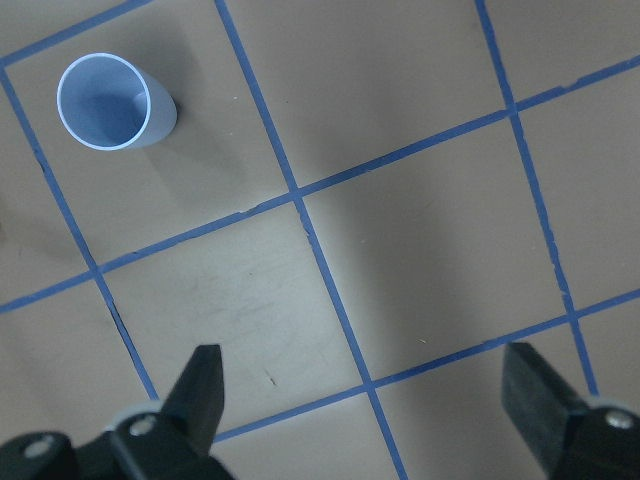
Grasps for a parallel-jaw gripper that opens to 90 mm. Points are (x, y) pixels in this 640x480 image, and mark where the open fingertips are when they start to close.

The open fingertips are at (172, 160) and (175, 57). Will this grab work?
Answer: No

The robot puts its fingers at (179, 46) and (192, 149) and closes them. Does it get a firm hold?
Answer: No

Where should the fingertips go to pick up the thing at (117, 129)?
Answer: [[109, 154], [121, 51]]

